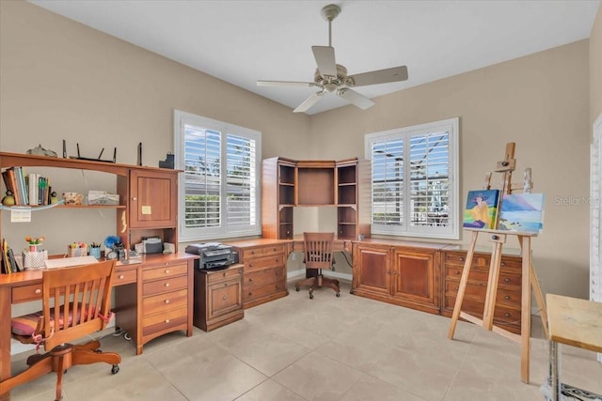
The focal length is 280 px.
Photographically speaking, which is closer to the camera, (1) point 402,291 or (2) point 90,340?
(2) point 90,340

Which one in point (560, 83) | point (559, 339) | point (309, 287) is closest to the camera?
point (559, 339)

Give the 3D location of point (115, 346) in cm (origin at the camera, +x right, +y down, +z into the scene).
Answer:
(-183, 143, 276)

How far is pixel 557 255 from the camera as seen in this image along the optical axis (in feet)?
11.1

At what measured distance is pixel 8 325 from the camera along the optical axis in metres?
2.00

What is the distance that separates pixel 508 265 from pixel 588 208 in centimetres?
114

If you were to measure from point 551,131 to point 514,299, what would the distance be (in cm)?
208

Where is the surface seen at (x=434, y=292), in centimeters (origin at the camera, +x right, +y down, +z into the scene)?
(173, 120, 366)

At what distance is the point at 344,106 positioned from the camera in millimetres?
5320

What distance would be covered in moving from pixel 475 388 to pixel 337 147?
4.19 meters

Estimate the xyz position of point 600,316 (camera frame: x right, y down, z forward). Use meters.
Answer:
(1.60, 0.62, 1.50)

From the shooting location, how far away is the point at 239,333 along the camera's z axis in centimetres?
306

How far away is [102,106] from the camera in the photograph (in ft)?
10.1

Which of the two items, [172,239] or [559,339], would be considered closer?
[559,339]

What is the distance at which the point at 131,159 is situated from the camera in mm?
3326

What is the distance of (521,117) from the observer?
3605 mm

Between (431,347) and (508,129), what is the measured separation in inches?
116

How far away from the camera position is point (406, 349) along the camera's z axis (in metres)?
2.71

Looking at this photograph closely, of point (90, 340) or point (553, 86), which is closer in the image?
point (90, 340)

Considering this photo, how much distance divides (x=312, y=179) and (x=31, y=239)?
3.86 m

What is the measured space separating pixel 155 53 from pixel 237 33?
120 centimetres

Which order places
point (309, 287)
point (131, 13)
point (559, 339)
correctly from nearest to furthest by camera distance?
point (559, 339) < point (131, 13) < point (309, 287)

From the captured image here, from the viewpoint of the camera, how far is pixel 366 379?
7.38ft
